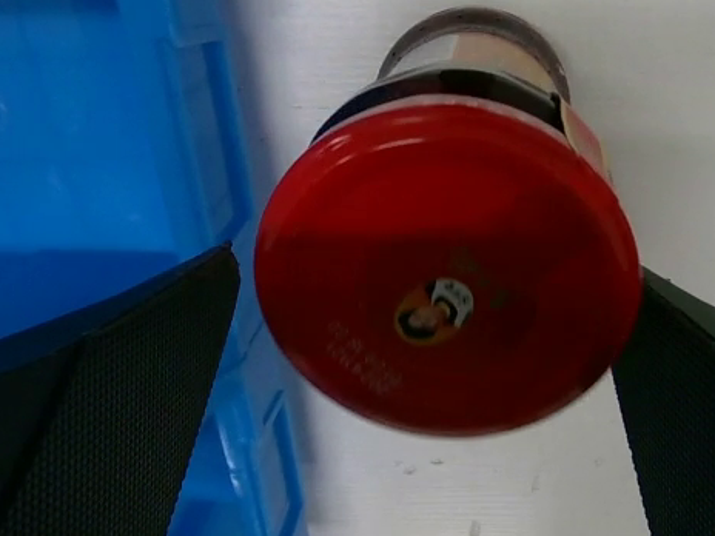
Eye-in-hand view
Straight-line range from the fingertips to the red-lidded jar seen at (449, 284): 4.9 cm.
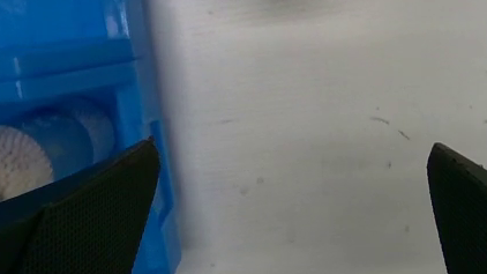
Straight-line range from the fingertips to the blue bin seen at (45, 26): 26.4 cm.
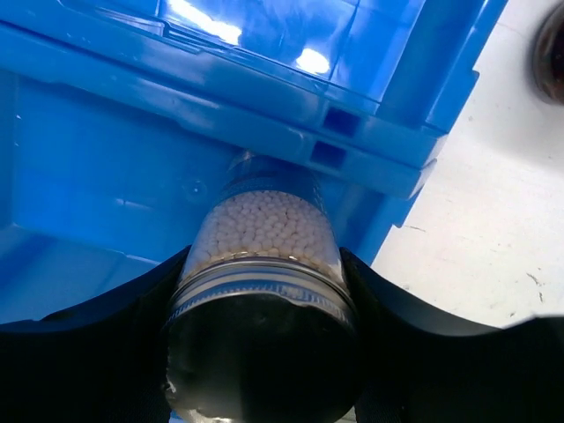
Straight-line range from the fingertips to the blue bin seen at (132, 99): 8.0 cm.
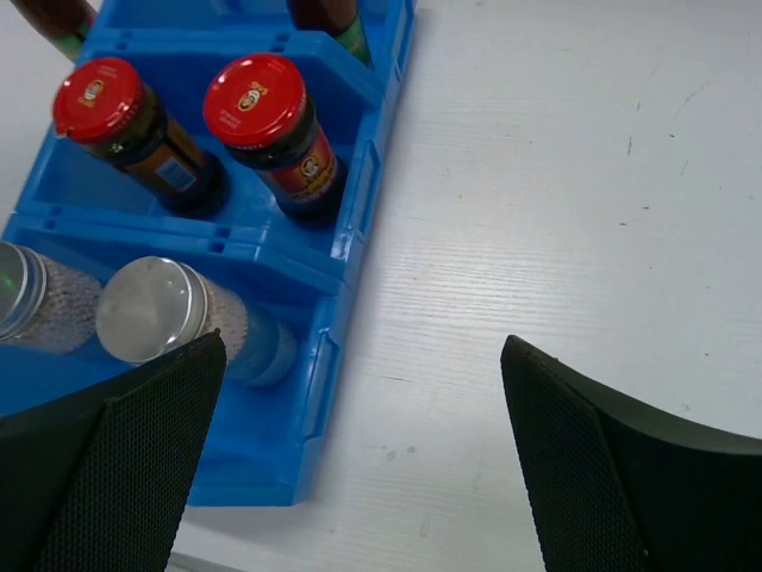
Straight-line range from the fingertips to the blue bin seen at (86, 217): 26.9 cm.
